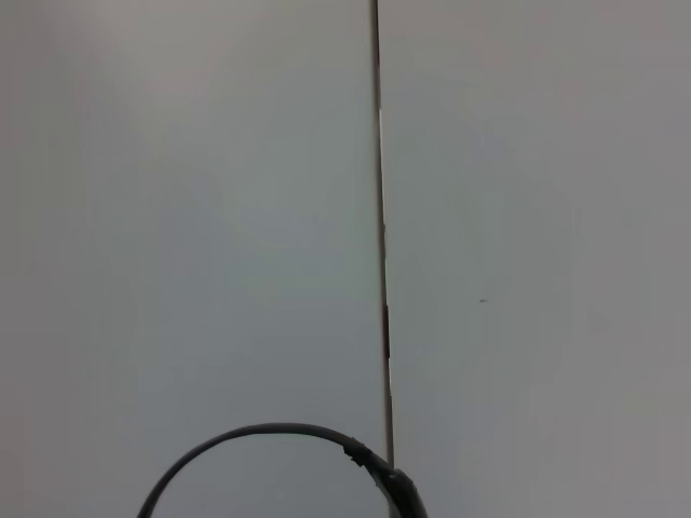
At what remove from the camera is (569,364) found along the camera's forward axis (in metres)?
0.47

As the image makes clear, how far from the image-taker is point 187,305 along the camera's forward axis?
541 mm

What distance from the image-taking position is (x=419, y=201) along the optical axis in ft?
1.66

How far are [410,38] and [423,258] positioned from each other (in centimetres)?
17.7

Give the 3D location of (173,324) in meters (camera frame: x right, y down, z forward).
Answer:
(-0.148, 0.053, 0.543)

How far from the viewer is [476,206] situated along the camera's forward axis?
494 millimetres

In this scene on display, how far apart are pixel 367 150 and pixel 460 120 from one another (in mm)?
76

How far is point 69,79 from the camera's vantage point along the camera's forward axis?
1.915ft

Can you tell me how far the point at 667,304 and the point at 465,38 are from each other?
24.9cm

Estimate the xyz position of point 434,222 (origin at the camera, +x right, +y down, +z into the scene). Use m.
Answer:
(0.063, -0.029, 0.500)

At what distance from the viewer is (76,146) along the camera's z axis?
576 millimetres

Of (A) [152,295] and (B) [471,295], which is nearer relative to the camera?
(B) [471,295]

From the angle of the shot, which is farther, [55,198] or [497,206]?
[55,198]

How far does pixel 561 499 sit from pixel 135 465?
0.33 metres

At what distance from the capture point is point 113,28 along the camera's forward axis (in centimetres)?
58.0

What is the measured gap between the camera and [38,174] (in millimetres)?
581

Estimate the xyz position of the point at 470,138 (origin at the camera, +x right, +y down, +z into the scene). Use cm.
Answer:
(9.0, -9.4, 50.3)

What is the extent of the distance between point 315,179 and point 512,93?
6.52 inches

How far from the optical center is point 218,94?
0.55 m

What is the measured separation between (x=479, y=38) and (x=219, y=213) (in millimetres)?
250
